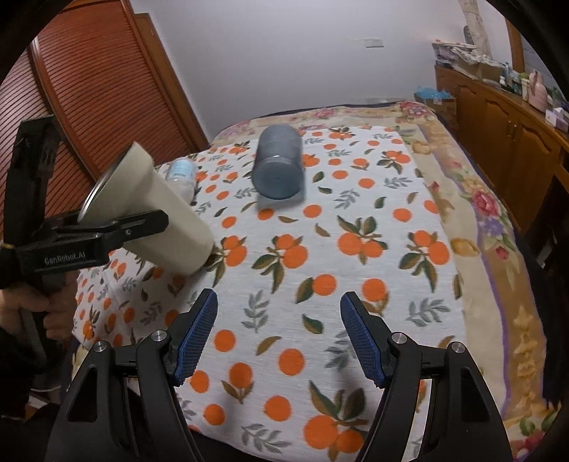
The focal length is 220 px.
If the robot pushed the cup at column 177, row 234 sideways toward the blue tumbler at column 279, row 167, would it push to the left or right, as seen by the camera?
right
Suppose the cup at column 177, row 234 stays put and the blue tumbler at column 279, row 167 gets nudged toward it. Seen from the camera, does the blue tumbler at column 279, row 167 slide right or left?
left
